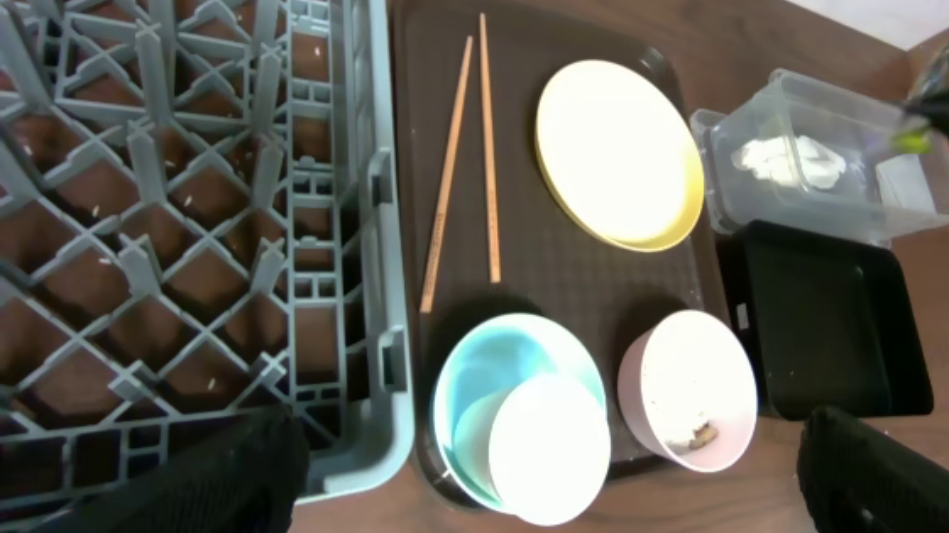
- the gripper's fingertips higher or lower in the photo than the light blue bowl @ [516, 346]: lower
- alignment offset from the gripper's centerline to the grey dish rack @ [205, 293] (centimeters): left 19; down 9
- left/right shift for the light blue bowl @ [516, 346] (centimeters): left 2
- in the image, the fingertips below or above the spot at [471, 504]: above
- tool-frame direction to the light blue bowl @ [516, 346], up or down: down
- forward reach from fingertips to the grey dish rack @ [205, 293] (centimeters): 19
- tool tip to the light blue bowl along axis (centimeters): 24
